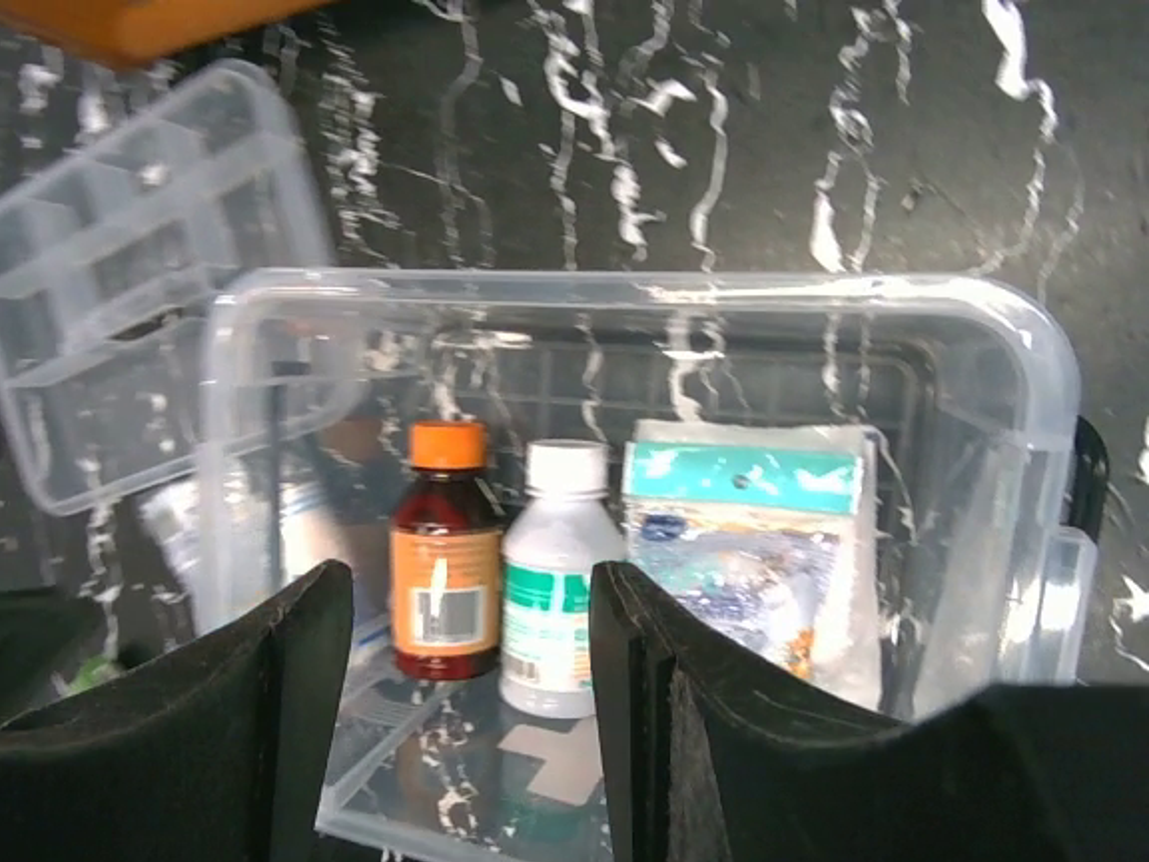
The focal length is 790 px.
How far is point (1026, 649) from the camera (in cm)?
16.1
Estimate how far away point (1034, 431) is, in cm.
15.5
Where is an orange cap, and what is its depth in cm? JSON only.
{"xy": [437, 443], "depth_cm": 29.7}
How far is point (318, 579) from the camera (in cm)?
12.7
